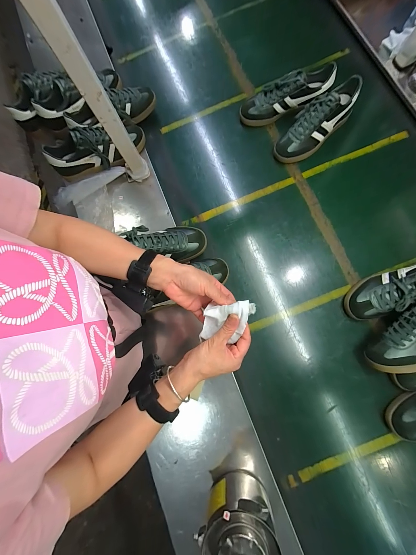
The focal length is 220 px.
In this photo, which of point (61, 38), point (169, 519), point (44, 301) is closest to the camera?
point (44, 301)

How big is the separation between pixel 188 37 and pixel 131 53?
20.8cm

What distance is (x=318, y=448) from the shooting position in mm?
522

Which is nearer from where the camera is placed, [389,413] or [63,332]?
[63,332]

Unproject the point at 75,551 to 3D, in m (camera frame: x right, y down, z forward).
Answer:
(-0.716, 1.480, 1.173)

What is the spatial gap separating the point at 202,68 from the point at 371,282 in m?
0.858

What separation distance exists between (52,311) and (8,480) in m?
0.143

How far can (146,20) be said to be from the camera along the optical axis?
2.592ft

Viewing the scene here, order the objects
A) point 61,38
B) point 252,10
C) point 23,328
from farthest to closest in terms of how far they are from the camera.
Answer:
point 252,10 → point 61,38 → point 23,328

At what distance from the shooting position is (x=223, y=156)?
0.676 m

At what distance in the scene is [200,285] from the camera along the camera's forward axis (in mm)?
353

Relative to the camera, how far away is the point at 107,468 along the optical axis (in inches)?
11.49

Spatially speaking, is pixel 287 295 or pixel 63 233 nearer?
pixel 63 233

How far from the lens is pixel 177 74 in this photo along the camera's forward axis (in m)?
0.745

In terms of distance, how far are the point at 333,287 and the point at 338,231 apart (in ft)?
0.550

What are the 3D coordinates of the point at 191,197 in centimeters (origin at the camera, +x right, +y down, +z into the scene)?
(-4.9, -24.0, 65.4)

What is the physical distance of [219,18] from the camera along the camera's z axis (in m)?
0.773

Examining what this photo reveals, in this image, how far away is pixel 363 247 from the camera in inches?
25.30

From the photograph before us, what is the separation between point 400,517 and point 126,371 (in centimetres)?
71.1

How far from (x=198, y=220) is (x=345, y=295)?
45.5cm

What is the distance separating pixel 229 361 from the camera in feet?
1.093

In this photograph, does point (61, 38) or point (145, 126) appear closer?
point (61, 38)

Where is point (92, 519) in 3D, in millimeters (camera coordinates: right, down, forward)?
(-620, 1292, 1159)
